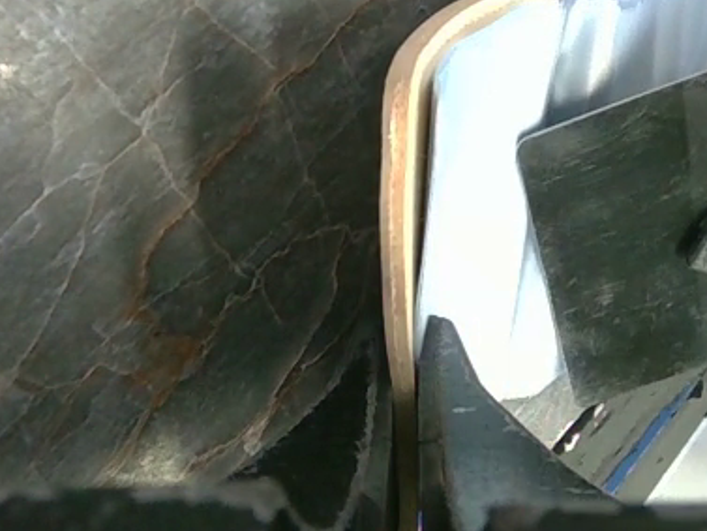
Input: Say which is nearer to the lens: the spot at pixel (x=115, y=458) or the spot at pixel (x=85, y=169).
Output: The spot at pixel (x=85, y=169)
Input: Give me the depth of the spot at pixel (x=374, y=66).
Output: About 12.4cm
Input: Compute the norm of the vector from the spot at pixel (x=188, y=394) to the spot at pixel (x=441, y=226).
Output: About 5.1cm
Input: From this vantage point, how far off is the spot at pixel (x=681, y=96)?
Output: About 15.5cm
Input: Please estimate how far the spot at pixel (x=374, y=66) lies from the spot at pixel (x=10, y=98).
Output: About 5.5cm
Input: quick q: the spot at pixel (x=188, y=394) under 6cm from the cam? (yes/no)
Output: No
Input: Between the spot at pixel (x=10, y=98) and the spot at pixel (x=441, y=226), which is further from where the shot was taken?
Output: The spot at pixel (x=441, y=226)
